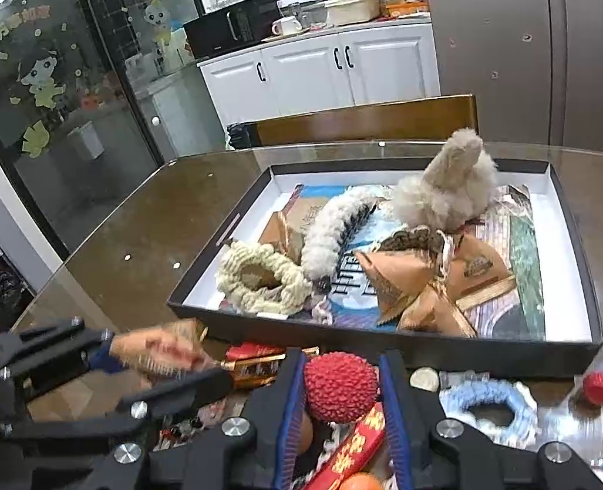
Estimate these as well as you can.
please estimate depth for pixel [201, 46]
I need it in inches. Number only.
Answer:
70.8
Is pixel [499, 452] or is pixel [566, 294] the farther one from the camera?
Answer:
pixel [566, 294]
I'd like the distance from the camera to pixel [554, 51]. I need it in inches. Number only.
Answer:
31.5
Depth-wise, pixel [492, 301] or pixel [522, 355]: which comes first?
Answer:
pixel [522, 355]
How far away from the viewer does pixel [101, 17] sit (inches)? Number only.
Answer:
53.0
